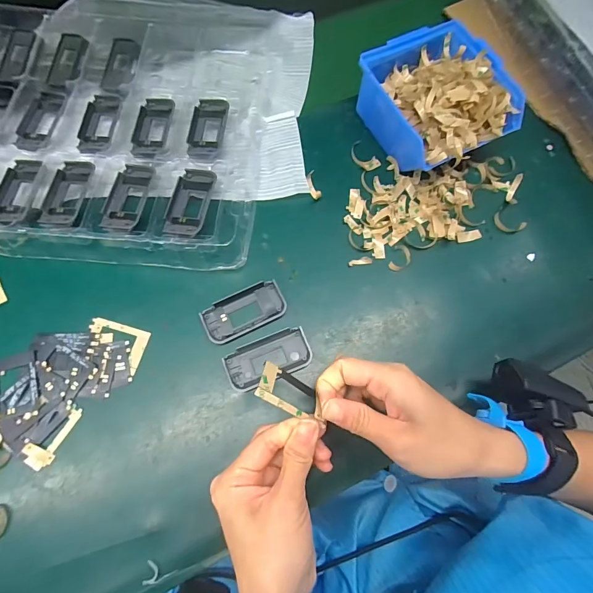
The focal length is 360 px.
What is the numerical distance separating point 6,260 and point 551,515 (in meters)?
0.509

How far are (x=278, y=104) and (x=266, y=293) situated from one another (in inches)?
9.14

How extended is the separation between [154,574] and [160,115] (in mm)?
433

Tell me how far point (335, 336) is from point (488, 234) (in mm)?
196

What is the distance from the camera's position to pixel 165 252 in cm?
33.3

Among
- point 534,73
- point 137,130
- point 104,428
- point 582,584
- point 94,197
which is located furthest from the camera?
point 534,73

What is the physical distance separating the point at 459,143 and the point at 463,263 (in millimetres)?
117

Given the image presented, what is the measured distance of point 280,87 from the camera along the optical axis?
0.432 metres

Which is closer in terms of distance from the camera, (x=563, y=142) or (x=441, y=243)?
(x=441, y=243)

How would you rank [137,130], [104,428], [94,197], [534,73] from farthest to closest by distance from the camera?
[534,73] > [137,130] > [94,197] > [104,428]

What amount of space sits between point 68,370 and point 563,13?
0.601 m

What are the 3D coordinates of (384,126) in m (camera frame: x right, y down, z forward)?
(0.091, -0.177, 0.379)

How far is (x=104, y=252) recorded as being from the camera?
345 mm

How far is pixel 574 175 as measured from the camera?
0.408 m

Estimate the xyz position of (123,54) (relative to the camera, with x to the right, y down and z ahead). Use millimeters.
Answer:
(-200, -280, 421)

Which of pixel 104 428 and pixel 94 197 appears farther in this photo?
pixel 94 197

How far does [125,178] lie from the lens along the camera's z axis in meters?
0.365

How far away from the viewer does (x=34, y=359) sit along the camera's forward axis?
318mm

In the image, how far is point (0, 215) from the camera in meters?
0.347

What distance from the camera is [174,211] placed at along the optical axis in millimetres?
347

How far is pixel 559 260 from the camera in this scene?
375 millimetres

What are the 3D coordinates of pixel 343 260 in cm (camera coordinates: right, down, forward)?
(4.6, -3.6, 36.2)

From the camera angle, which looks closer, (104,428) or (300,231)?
(104,428)
